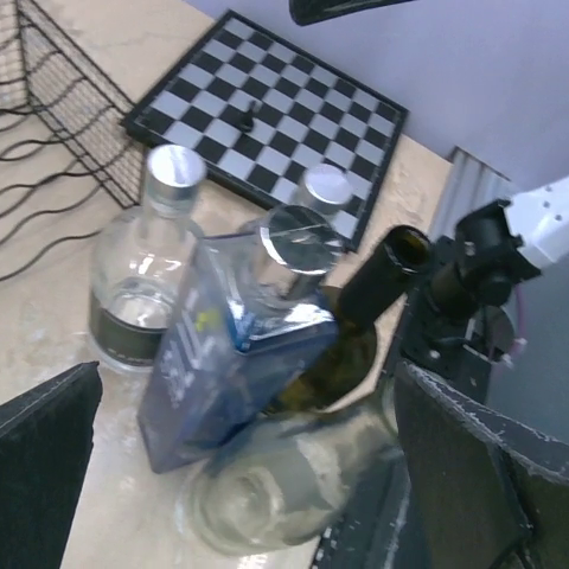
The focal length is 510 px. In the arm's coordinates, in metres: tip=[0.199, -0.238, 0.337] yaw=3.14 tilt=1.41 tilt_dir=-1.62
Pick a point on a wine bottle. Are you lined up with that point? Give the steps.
Wine bottle: at (396, 266)
Spot straight below the gripper: (143, 524)
Offset right in the image ≈ 0.081 m
Offset up in the image ≈ 0.079 m
Image right, in the arm's axes = (cos(yaw), sin(yaw)) = (cos(3.14), sin(3.14)) = (-1.000, 0.002)
Image up, in the arm's axes = (-sin(yaw), cos(yaw)) = (-0.002, -1.000)
Move = offset right × image right + offset up × image up = 0.081 × (-1.000, 0.002) + 0.079 × (-0.002, -1.000) = (-0.081, -0.079) m
Goal = tip + move = (0.199, -0.238) + (-0.081, -0.079) = (0.118, -0.317) m
Length of the move = √((-0.081)² + (-0.079)²) = 0.113 m
Lined up (within 0.02 m)? 0.113 ≥ 0.02, so no
